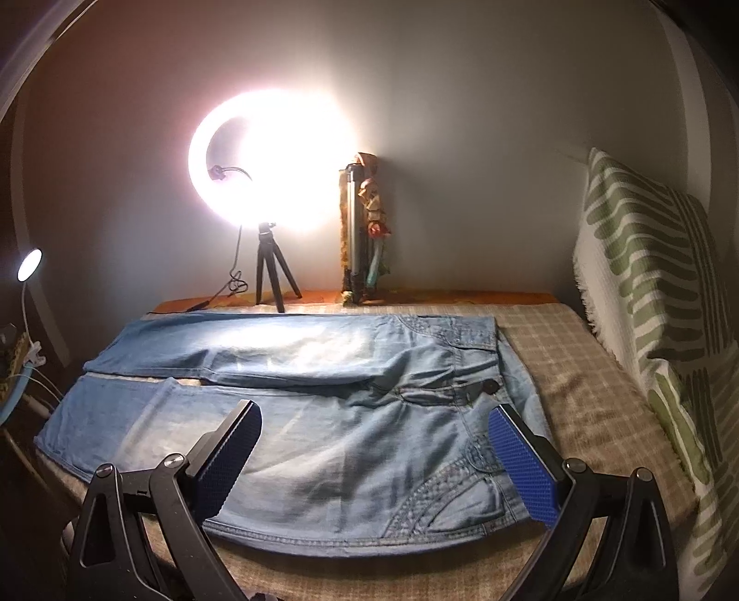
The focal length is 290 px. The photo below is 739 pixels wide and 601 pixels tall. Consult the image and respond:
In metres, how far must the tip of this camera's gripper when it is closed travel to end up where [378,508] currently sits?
0.175

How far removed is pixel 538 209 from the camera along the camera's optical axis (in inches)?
21.55

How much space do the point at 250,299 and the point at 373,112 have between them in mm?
496

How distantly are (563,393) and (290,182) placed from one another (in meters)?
0.621

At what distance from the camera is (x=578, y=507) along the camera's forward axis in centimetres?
4.5

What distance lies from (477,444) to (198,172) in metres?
0.610

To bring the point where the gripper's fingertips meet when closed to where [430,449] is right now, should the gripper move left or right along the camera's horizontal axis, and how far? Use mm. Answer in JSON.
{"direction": "right", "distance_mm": 65}

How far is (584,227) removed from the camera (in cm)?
49.6

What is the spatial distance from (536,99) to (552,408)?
0.612m

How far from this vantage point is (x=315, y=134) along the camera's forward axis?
1.558 ft

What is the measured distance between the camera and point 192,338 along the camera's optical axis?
487 mm

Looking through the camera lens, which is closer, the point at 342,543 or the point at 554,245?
the point at 342,543

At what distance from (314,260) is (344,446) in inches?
17.38

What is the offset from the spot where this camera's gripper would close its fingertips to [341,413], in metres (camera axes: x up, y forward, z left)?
(-0.080, 0.205, 0.034)

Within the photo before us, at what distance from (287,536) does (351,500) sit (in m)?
0.074

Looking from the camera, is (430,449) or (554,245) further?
(554,245)

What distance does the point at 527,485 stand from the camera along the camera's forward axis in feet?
0.233

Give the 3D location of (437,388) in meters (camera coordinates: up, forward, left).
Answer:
(-0.091, 0.358, -0.089)

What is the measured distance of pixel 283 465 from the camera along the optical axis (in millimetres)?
273

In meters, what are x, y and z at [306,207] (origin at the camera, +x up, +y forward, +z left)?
(0.229, 0.562, 0.130)

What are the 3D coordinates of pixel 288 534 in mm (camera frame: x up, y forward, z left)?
(-201, 203, 74)

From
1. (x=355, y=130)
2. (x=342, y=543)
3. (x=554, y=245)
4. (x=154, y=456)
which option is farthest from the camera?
(x=554, y=245)

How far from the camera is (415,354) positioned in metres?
0.406

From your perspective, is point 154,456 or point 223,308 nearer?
point 154,456

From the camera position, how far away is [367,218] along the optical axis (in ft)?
1.689

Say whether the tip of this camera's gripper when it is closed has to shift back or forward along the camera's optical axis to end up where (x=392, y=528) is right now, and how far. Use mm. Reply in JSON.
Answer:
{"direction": "forward", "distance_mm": 80}

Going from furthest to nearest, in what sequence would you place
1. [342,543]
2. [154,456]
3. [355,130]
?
[355,130], [154,456], [342,543]
